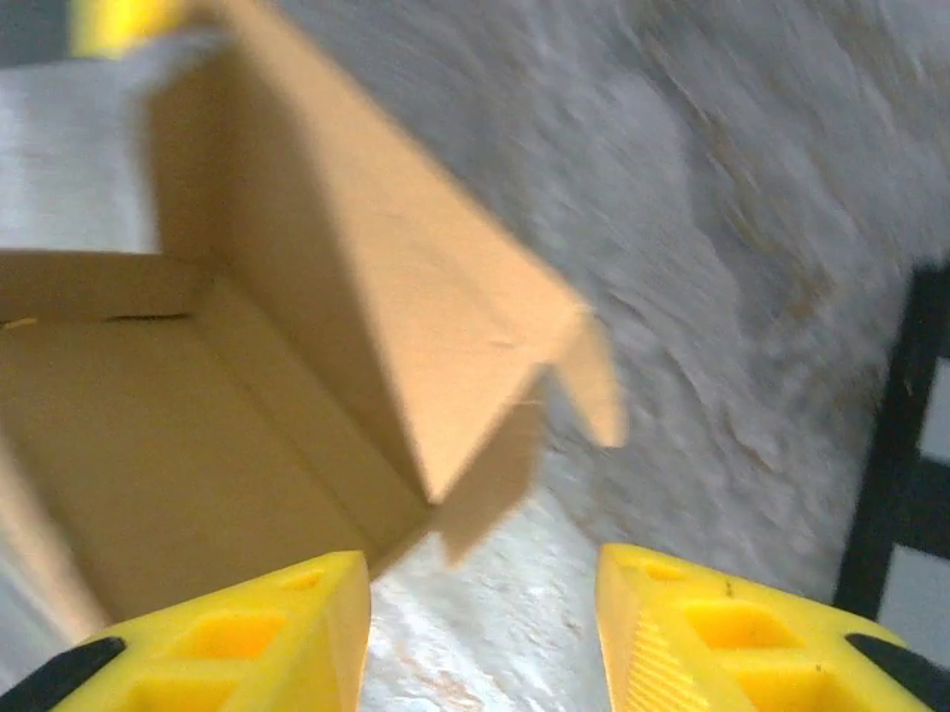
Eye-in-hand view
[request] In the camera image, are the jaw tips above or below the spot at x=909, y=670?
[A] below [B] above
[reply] B
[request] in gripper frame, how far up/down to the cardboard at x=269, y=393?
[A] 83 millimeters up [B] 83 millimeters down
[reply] B
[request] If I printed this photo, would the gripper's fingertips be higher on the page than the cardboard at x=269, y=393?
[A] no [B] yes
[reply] A
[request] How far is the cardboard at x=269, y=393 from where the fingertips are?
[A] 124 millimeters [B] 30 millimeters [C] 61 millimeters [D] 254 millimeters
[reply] D
